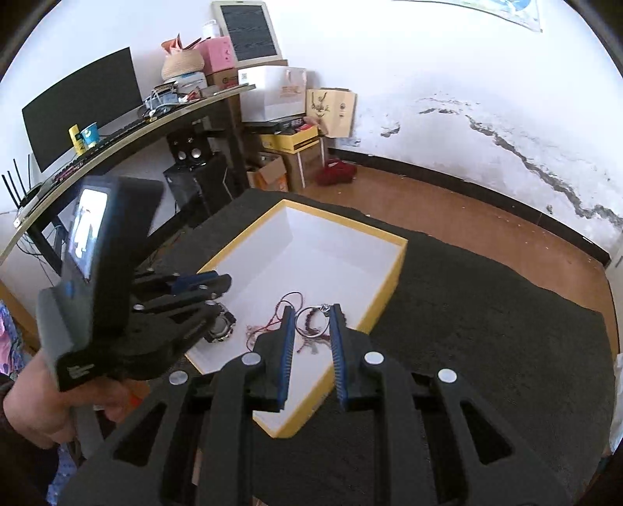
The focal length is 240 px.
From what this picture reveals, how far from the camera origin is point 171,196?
4.108 feet

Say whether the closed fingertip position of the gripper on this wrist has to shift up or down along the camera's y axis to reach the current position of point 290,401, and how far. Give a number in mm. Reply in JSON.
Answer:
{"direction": "down", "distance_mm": 168}

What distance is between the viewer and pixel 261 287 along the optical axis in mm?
435

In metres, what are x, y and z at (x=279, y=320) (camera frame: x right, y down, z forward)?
(-0.055, 0.108, 0.384)

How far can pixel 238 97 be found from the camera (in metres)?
1.13

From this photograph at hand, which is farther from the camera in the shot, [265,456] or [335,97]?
[335,97]

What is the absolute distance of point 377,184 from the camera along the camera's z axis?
149.0 cm

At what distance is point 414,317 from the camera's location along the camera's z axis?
359 millimetres

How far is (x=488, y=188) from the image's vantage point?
1.19 meters

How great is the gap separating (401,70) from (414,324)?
144.8 centimetres

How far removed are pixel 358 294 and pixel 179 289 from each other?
0.30m

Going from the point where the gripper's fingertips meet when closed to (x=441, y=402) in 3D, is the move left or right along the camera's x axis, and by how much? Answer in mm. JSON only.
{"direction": "right", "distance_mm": 39}

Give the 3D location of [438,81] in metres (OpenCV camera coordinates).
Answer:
(0.724, -1.006, 0.963)

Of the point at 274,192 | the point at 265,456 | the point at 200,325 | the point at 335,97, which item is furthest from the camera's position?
the point at 335,97

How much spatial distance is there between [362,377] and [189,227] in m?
1.56

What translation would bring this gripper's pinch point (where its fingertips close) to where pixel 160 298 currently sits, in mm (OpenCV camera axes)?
(-105, -7, 7)

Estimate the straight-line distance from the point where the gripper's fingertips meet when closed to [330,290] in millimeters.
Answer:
288

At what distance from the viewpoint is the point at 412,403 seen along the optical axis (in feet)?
0.18

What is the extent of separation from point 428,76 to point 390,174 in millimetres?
769

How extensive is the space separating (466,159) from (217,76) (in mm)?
1575

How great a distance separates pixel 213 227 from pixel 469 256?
0.62 m

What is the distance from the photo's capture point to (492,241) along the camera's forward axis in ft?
3.43

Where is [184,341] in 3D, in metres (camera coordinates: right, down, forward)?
(-0.073, 0.049, 0.115)

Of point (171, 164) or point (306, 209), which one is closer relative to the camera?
point (306, 209)

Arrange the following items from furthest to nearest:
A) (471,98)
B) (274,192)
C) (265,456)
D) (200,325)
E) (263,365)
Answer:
(471,98)
(274,192)
(265,456)
(200,325)
(263,365)

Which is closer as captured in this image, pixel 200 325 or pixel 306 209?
pixel 200 325

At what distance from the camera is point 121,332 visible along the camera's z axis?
88 mm
